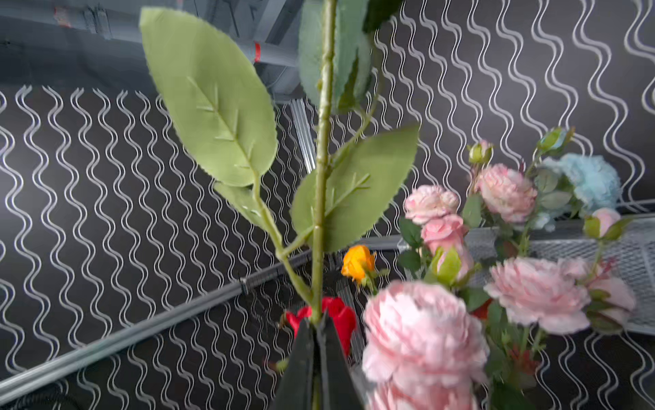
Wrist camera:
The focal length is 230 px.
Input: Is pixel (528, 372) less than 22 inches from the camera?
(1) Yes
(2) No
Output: (1) Yes
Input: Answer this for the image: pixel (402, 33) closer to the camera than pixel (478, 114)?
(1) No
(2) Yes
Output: (1) No
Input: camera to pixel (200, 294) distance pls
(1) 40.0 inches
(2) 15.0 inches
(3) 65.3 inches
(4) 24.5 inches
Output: (4) 24.5 inches
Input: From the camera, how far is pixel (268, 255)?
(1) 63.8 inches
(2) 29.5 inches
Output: (2) 29.5 inches
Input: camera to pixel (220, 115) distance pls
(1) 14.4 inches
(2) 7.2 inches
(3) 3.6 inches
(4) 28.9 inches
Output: (3) 3.6 inches
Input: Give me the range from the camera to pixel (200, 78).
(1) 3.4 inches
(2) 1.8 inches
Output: (1) 3.4 inches
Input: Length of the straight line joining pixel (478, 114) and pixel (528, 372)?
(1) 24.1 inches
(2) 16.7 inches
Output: (2) 16.7 inches
